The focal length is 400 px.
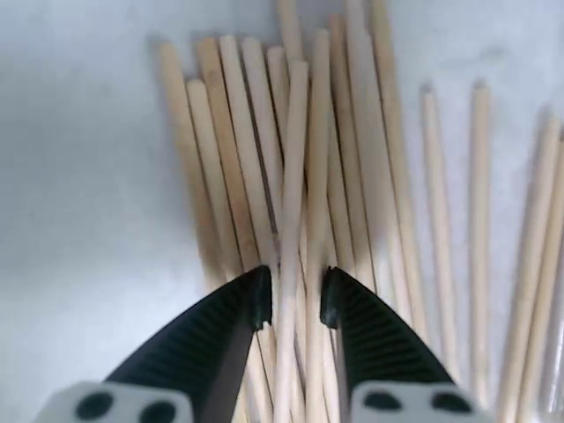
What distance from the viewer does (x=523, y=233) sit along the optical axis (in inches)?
5.67

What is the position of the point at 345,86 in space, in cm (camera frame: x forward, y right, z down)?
(12.3, 1.7, -3.9)

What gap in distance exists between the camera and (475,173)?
135mm

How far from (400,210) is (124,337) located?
10.2 centimetres

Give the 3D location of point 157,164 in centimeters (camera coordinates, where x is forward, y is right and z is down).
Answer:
(12.3, -4.1, -1.5)

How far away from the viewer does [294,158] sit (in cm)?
12.3

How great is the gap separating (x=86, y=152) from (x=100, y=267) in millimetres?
37

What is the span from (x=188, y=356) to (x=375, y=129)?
0.09m

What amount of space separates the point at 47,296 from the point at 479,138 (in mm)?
150

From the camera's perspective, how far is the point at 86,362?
133mm

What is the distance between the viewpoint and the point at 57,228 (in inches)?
4.85

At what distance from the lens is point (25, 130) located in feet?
0.38

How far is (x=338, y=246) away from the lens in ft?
0.44

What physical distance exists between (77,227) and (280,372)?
0.263ft

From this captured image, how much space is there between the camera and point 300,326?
135mm

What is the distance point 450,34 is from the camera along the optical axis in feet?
0.41

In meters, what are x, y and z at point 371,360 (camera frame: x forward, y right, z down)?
(0.088, 0.018, 0.033)

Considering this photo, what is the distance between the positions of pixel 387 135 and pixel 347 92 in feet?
0.06
